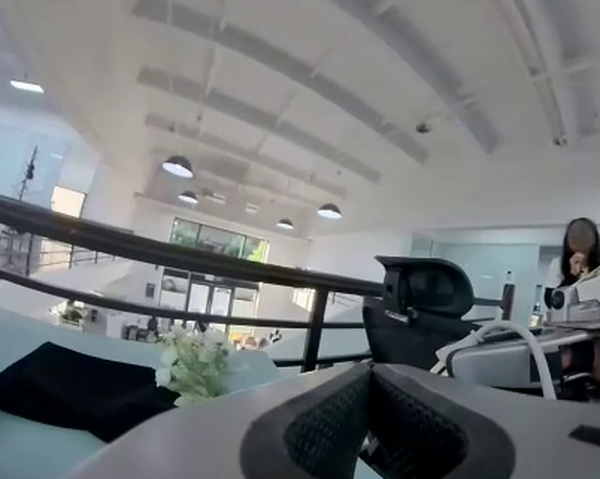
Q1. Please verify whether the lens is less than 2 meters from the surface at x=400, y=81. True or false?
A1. false

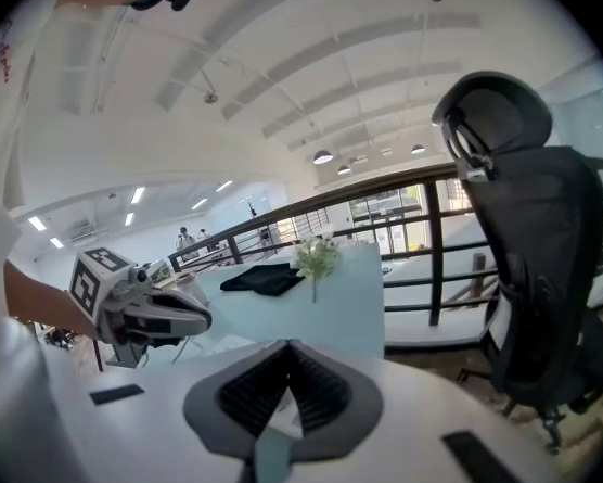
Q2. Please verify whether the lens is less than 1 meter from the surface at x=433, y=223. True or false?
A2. true

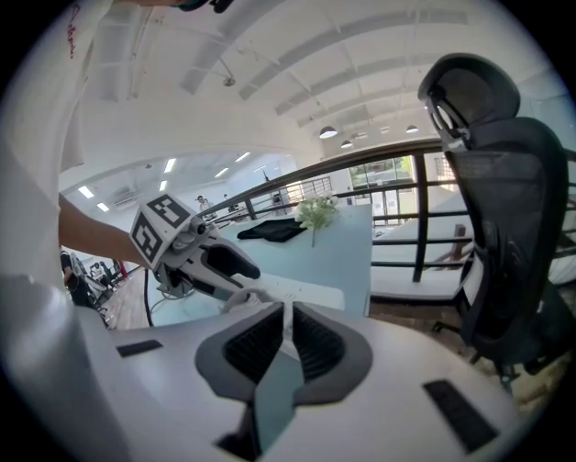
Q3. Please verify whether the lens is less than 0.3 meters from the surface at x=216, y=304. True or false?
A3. true

